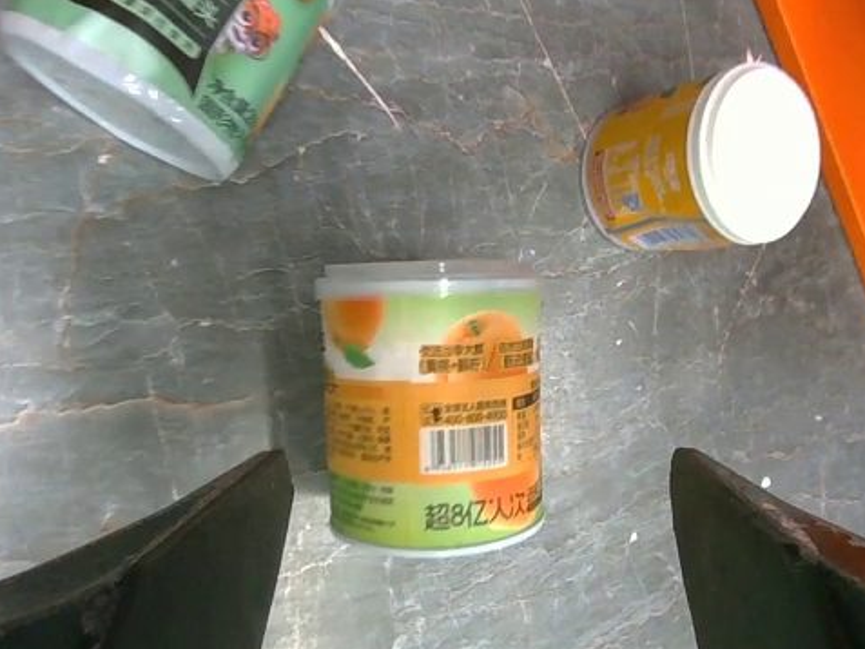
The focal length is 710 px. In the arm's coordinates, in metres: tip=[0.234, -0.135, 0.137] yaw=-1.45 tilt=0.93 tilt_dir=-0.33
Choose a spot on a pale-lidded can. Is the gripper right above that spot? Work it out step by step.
Pale-lidded can: pixel (708, 164)
Going straight down, the gripper lands at: (353, 422)
Error right in the image ≈ 0.127 m
Error up in the image ≈ 0.086 m
Image right, in the arm's axes = (cos(yaw), sin(yaw)) = (cos(-1.45), sin(-1.45)) = (0.121, -0.993)
Image up, in the arm's axes = (-sin(yaw), cos(yaw)) = (0.993, 0.121)
Move = error right × image right + error up × image up = 0.127 × (0.121, -0.993) + 0.086 × (0.993, 0.121) = (0.101, -0.116) m
Goal = tip + move = (0.234, -0.135) + (0.101, -0.116) = (0.335, -0.251) m
Distance to move = √(0.101² + (-0.116)²) = 0.154 m
Lined up (within 0.02 m)? 0.154 ≥ 0.02, so no
